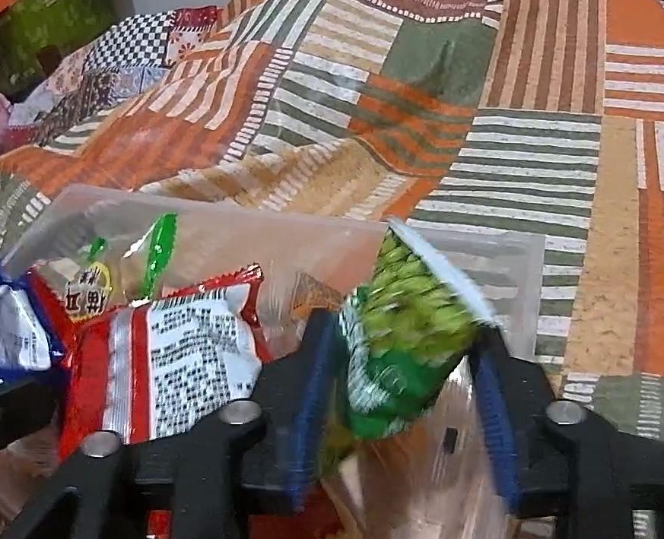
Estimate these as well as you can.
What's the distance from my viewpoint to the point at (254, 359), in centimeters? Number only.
14.4
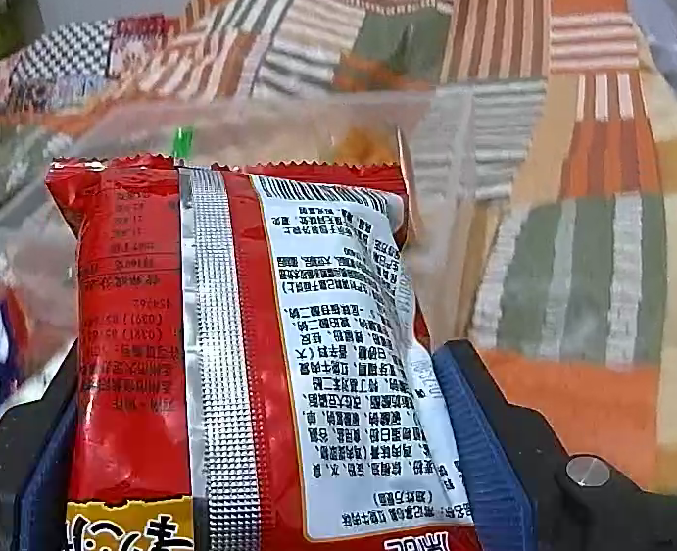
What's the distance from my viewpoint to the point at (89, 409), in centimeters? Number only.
8.4
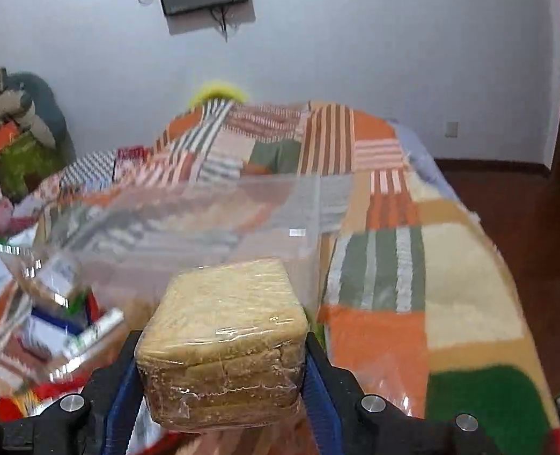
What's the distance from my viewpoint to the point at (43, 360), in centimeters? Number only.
23.9
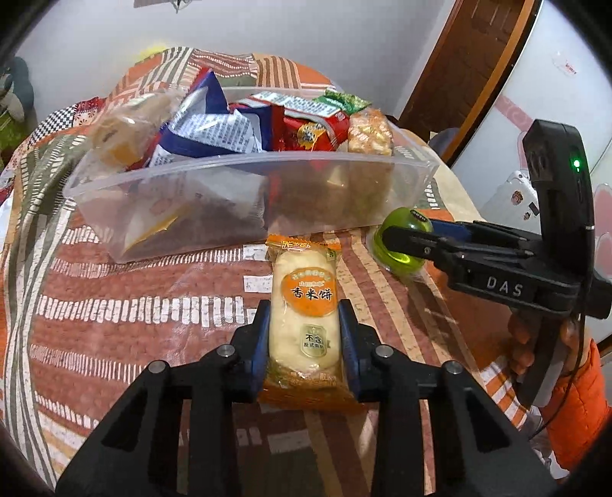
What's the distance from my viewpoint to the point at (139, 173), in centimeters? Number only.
8.8
